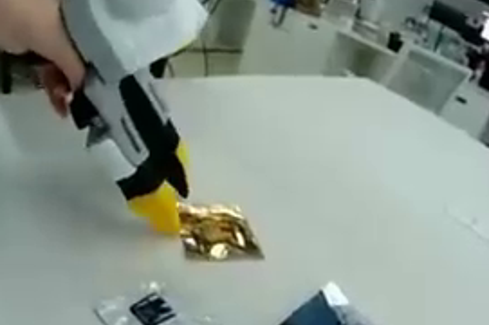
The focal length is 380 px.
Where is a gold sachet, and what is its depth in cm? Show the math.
Pixel: (217, 232)
Edge pixels: (181, 231), (253, 234)
Size in pixels = sqrt((253 - 181)**2 + (234 - 231)**2) = 72 px
Real size ~ 6.1 cm
Distance from the camera = focal length * real size / size in pixels = 380 * 6.1 / 72 = 32.2 cm
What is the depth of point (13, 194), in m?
0.292
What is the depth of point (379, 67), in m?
2.426
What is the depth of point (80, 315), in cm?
21.3
